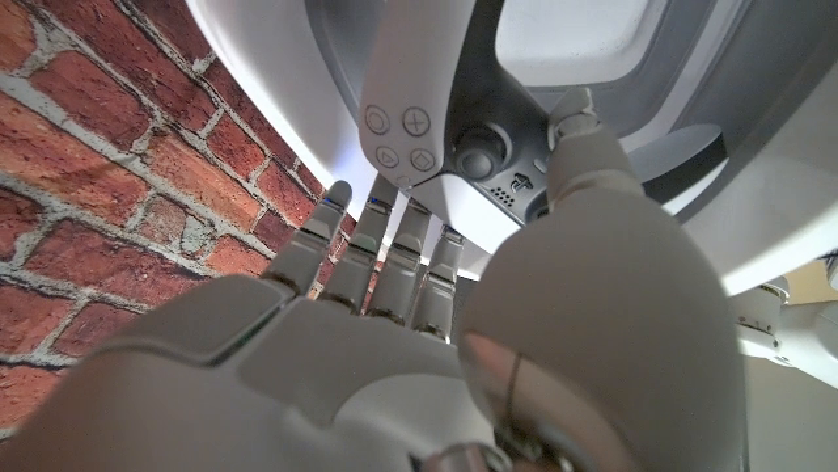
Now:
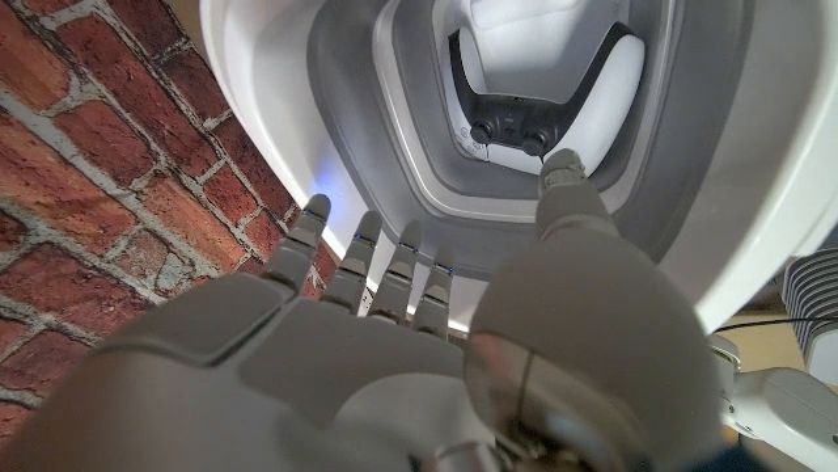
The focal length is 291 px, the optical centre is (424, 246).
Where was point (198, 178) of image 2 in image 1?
[199, 133]
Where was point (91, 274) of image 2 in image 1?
[117, 245]
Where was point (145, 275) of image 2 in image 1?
[170, 241]
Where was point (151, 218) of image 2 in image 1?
[161, 181]
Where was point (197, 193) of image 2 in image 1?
[201, 149]
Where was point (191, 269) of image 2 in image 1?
[212, 229]
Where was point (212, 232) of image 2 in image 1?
[225, 190]
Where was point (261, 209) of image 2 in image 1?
[269, 159]
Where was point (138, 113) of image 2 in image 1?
[118, 62]
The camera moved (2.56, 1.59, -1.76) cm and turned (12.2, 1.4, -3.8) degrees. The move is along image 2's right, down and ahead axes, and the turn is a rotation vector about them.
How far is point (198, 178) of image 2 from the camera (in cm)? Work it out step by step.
In image 1: (199, 133)
Lens distortion: small, but non-square pixels can throw off triangulation
Estimated depth ~ 43.8 cm
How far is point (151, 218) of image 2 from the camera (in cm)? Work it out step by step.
In image 1: (161, 181)
Lens distortion: small
Corrected for the turn = (161, 181) rotated by (-12.2, -1.4, 3.8) degrees = (159, 226)
Shift in x = 159 - 151 = 8 px, too small to triangulate
Estimated depth ~ 39.5 cm
